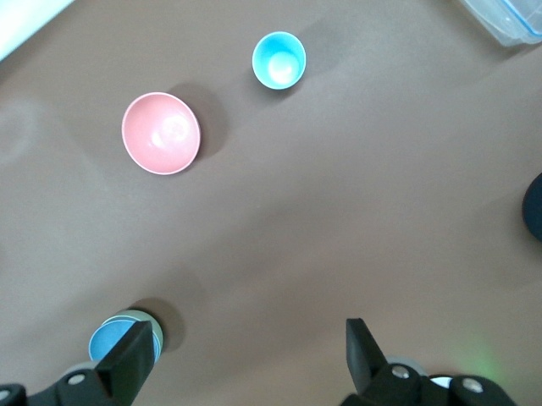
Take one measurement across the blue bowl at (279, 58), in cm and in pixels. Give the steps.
Real size ≈ 8.1 cm
Edge pixels: (252, 60), (305, 60)
Apparent size = 305 − 252 = 53 px
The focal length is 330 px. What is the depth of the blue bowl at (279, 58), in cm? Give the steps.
Depth = focal length × real size / apparent size = 330 × 8.1 / 53 = 50.4 cm
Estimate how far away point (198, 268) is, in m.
0.662
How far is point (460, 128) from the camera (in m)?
0.534
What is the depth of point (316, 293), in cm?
64.4
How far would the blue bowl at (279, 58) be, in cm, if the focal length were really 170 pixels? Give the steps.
Depth = focal length × real size / apparent size = 170 × 8.1 / 53 = 26.0 cm
